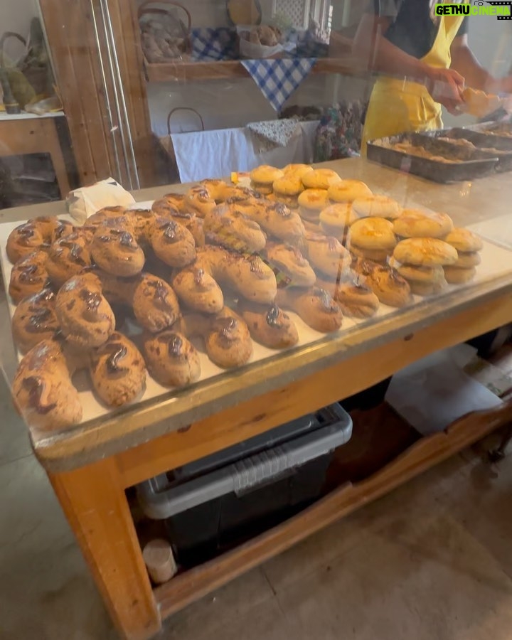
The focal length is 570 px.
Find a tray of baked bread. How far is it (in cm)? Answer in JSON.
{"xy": [432, 157], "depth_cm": 198.3}
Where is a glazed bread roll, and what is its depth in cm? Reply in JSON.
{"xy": [117, 370], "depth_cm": 103.5}
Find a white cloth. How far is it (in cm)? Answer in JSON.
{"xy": [236, 151], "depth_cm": 287.4}
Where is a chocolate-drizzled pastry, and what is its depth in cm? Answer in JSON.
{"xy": [46, 388], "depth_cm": 99.8}
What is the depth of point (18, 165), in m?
2.663
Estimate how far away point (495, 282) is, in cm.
137.4
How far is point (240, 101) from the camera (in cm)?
286.4
